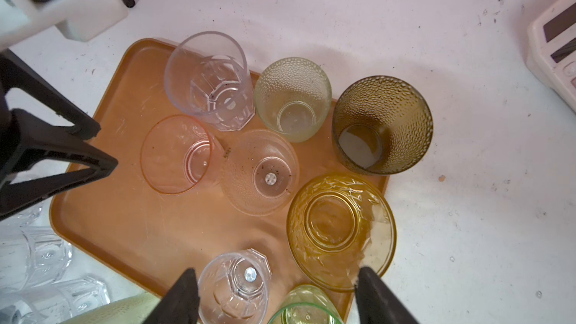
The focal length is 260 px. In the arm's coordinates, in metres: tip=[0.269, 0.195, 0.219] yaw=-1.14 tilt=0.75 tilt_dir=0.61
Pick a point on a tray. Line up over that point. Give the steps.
Tray: at (148, 233)
Where the gripper would land: (293, 244)
Offset right in the picture ≈ -0.183 m
Offset up in the picture ≈ 0.000 m
Picture right, in the arm's axes = (cos(yaw), sin(yaw)) = (cos(-1.14), sin(-1.14)) = (0.418, -0.909)
Picture up, in the arm's axes = (-sin(yaw), cos(yaw)) = (0.909, 0.418)
Move = offset right · picture right + offset up · picture up = -0.183 · (0.418, -0.909) + 0.000 · (0.909, 0.418) = (-0.076, 0.166) m
New position = tip + move = (0.269, 0.195) + (-0.076, 0.166) = (0.193, 0.361) m
Distance to move = √((-0.076)² + 0.166²) = 0.183 m
Lined up already (within 0.02 m)? 0.183 ≥ 0.02, so no
